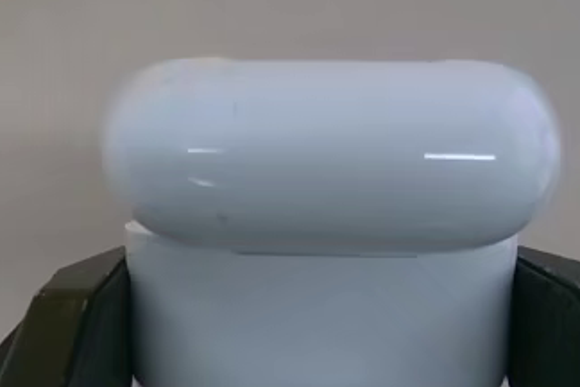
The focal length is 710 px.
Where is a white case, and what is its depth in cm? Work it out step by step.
Position in the image: (326, 269)
Edges: (125, 250), (515, 253)
Span in pixels = sqrt((515 - 125)**2 + (253 - 250)**2) = 390 px
Physical span ~ 4.8 cm
Depth = focal length * physical span / span in pixels = 710 * 4.8 / 390 = 8.7 cm
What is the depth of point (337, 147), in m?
0.07
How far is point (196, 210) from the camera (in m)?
0.08
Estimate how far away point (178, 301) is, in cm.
8.9
